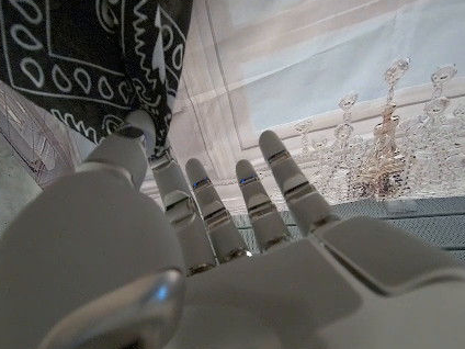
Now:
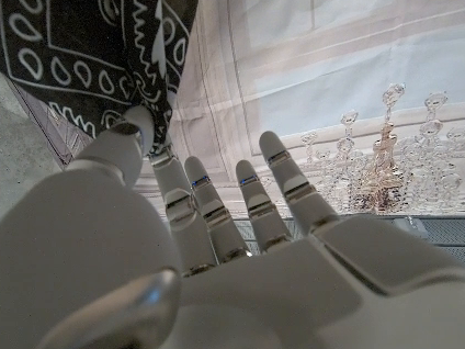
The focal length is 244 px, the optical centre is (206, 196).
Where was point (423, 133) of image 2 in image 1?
[428, 112]
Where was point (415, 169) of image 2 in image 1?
[417, 151]
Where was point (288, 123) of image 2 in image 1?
[280, 111]
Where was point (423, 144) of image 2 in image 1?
[428, 124]
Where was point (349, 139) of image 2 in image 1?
[347, 125]
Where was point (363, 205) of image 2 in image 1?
[363, 193]
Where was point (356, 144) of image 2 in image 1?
[356, 129]
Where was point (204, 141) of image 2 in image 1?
[187, 137]
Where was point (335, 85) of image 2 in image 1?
[331, 64]
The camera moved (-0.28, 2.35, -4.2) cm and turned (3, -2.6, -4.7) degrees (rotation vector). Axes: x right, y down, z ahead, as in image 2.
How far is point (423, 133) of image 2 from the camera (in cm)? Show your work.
Same point in image 1: (428, 112)
Lens distortion: small, but non-square pixels can throw off triangulation
Depth by eye ≈ 34.4 cm
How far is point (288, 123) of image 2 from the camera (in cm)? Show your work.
Same point in image 1: (280, 111)
Lens distortion: small, but non-square pixels can throw off triangulation
Depth by eye ≈ 36.8 cm
